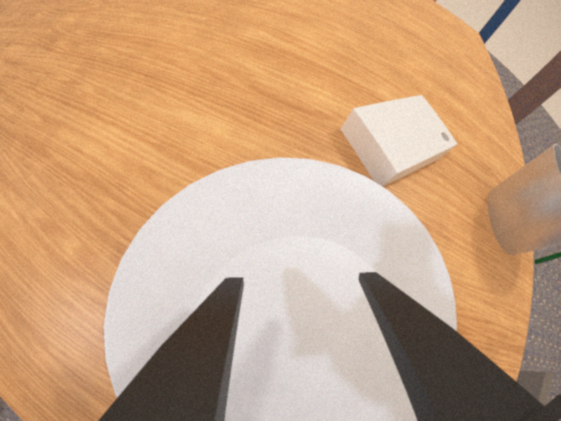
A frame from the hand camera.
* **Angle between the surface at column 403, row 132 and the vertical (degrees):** 90
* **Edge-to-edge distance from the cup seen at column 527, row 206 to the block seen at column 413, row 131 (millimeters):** 79
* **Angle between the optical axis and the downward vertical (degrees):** 22
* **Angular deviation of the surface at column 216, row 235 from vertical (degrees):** 73
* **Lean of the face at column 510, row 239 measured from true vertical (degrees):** 5
